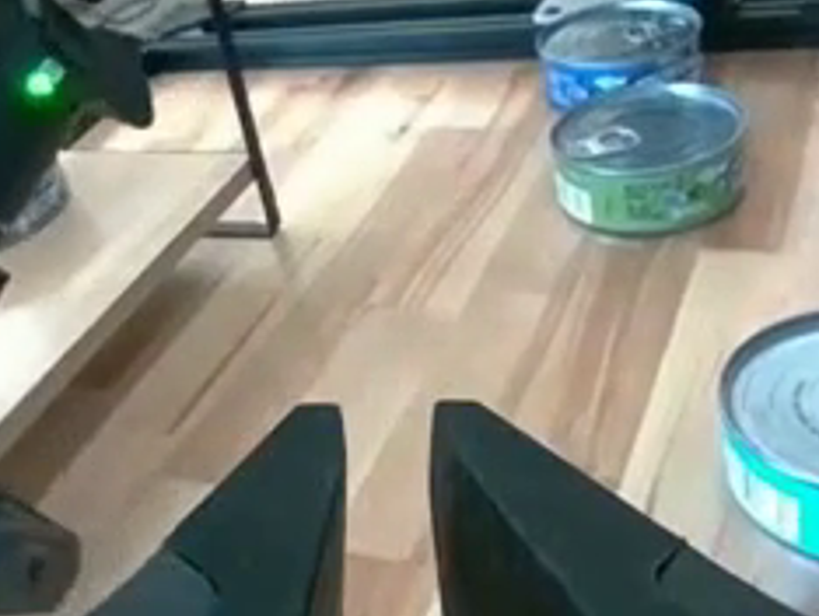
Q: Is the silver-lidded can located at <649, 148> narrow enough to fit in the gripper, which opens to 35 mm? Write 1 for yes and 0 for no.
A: 0
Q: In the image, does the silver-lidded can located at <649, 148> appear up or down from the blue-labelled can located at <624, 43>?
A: down
